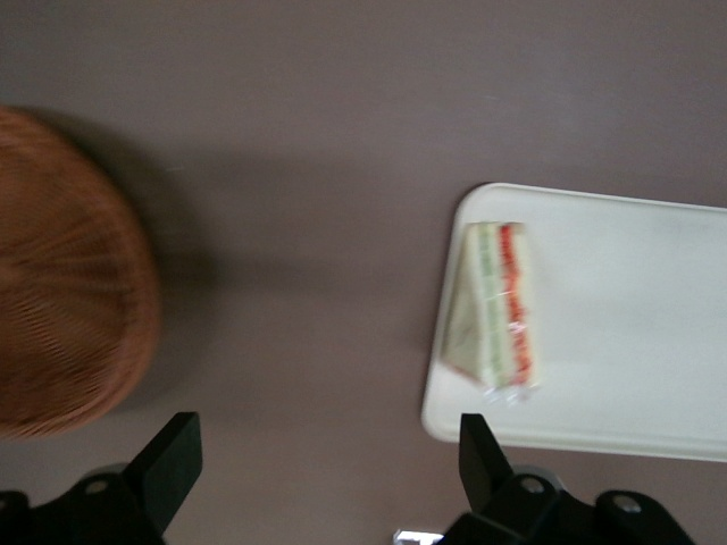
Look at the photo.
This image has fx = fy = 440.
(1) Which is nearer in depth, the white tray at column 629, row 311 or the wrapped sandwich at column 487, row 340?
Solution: wrapped sandwich
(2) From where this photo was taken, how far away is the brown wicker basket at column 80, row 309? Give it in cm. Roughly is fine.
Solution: 40
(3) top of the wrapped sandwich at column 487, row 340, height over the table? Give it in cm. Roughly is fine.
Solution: 9
